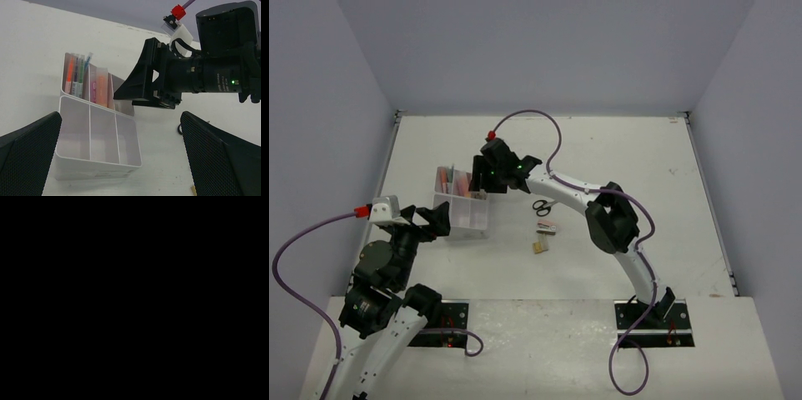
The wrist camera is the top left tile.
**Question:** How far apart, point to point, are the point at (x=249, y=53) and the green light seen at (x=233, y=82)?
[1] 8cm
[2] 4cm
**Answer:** 2

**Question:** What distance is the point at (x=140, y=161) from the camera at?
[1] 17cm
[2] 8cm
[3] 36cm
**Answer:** 3

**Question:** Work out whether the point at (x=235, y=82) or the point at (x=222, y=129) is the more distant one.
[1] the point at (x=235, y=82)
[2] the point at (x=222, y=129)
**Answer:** 2

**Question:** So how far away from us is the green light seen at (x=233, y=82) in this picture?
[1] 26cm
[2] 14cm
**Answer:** 1

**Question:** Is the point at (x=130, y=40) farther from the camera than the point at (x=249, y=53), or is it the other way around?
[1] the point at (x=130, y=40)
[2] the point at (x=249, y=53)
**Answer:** 1

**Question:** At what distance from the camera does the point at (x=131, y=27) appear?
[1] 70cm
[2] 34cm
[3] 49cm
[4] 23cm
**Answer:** 1

